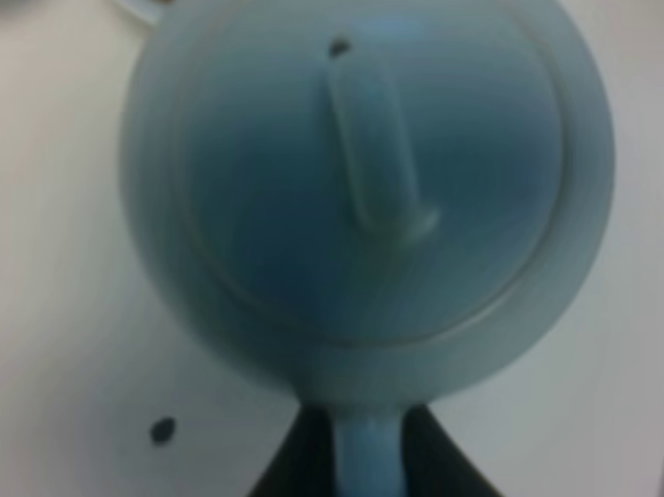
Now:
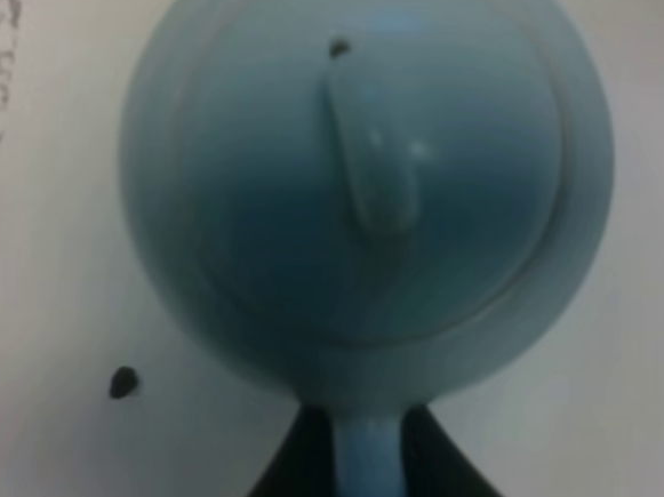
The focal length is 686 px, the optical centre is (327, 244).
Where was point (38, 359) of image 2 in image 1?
out of view
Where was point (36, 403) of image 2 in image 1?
out of view
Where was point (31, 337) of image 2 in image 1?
out of view
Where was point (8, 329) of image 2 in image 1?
out of view
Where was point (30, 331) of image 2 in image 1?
out of view
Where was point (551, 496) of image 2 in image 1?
out of view
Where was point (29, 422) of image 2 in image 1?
out of view
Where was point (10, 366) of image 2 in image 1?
out of view
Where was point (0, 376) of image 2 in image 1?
out of view
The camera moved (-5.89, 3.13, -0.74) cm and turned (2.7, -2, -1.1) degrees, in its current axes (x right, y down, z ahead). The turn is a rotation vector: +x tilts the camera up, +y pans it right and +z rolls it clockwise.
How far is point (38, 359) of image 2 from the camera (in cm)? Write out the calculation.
In image 1: out of view, so can't triangulate
Depth: about 21.8 cm
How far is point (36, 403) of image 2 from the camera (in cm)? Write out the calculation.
In image 1: out of view, so can't triangulate
Depth: about 22.1 cm
